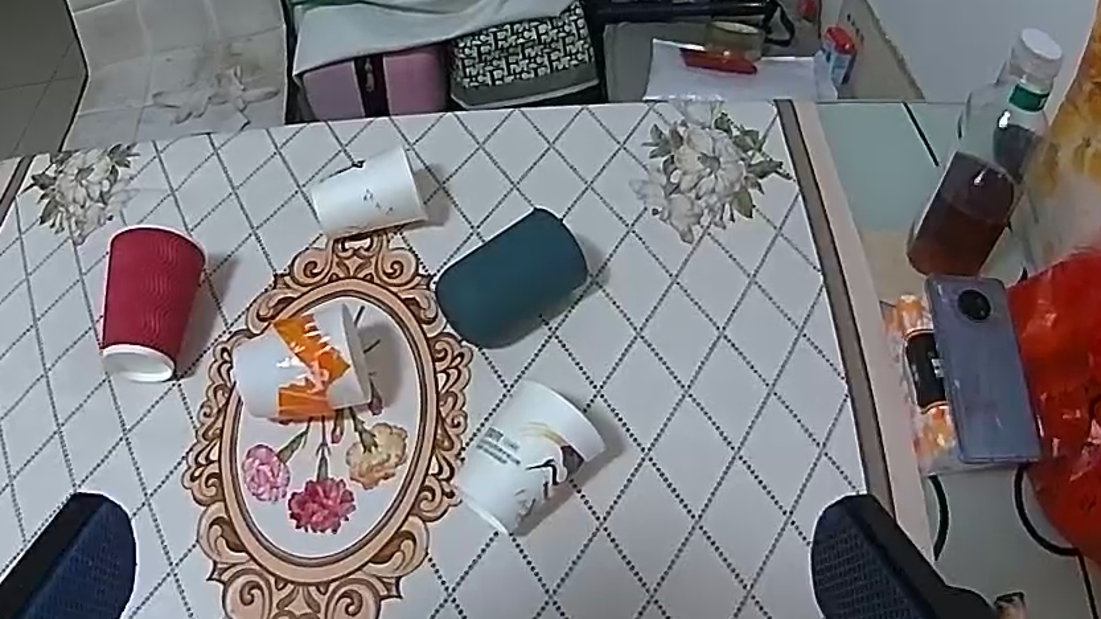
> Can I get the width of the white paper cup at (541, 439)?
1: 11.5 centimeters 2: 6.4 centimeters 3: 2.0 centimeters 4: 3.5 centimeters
2
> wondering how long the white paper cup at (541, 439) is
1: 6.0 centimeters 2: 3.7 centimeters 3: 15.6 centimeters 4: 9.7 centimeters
4
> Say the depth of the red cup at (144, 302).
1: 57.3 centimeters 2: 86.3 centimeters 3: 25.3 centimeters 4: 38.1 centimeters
1
